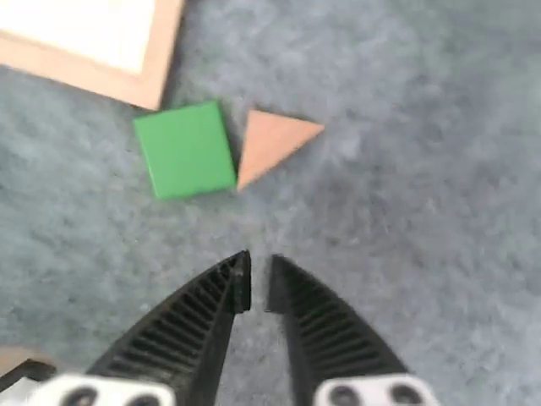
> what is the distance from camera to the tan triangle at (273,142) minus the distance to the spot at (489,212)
approx. -3.0 cm
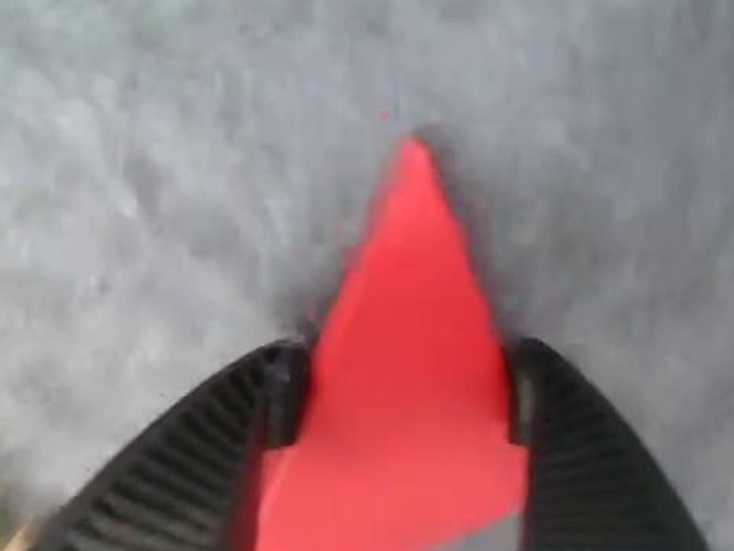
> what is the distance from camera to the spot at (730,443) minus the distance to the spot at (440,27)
approx. 3.0 cm
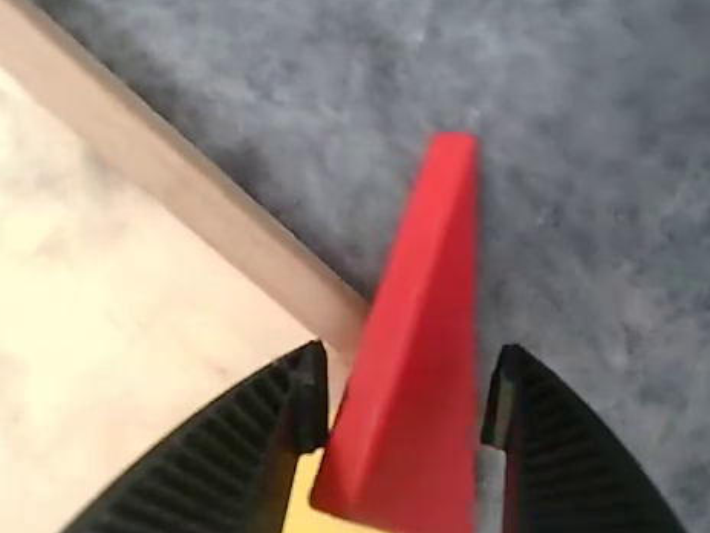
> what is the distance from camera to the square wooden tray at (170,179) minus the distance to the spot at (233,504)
approx. 3.3 cm
